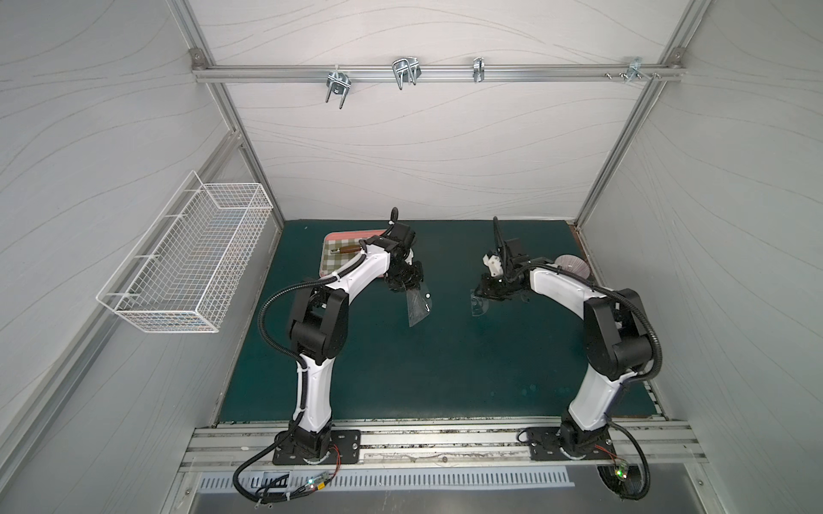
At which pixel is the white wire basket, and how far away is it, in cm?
(182, 272), 69.3 cm
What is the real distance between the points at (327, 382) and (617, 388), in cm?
54.0
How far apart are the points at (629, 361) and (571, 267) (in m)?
0.612
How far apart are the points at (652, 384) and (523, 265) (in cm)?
58.0
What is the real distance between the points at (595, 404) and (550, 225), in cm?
80.0
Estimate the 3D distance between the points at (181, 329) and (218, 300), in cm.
8.7
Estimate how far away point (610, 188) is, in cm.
110.0
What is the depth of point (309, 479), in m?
0.702
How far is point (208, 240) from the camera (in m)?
0.753
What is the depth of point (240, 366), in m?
0.888
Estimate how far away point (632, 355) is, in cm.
50.4
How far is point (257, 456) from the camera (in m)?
0.613
